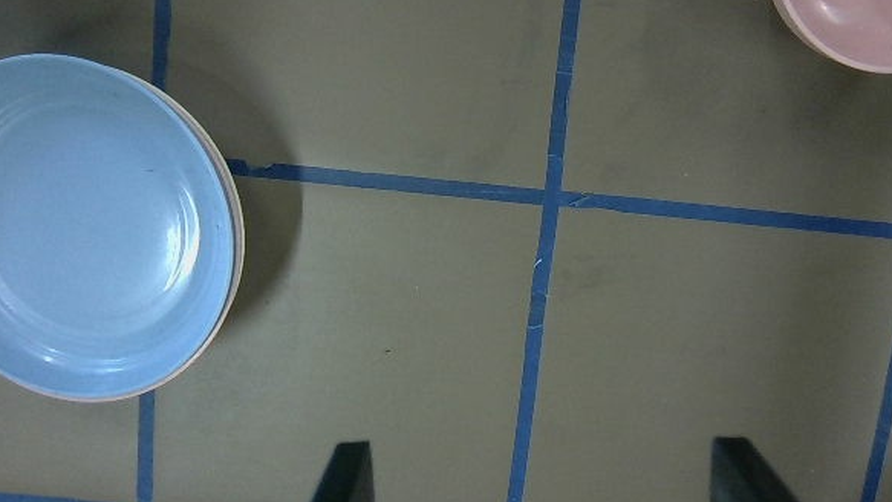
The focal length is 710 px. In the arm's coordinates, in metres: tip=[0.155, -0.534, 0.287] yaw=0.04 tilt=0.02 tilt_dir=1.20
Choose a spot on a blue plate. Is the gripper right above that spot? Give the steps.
Blue plate: pixel (118, 219)
Where the gripper would land: (502, 264)
Offset right in the picture ≈ -0.234 m
Offset up in the picture ≈ 0.036 m
Picture right, in the arm's axes = (cos(yaw), sin(yaw)) = (cos(0.04), sin(0.04)) = (0.999, 0.040)
Picture up, in the arm's axes = (-sin(yaw), cos(yaw)) = (-0.040, 0.999)
Move = offset right × picture right + offset up × picture up = -0.234 × (0.999, 0.040) + 0.036 × (-0.040, 0.999) = (-0.235, 0.027) m
Goal = tip + move = (0.155, -0.534) + (-0.235, 0.027) = (-0.080, -0.507) m
Distance to move = √((-0.235)² + 0.027²) = 0.237 m
Lined up (within 0.02 m)? 0.237 ≥ 0.02, so no
